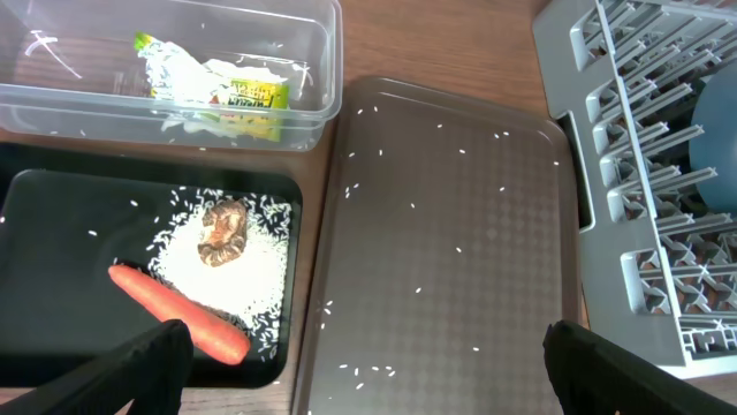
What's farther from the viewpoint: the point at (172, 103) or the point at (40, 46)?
the point at (40, 46)
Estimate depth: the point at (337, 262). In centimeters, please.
38.0 cm
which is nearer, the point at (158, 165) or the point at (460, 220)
the point at (158, 165)
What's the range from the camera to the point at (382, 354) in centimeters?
36.7 cm
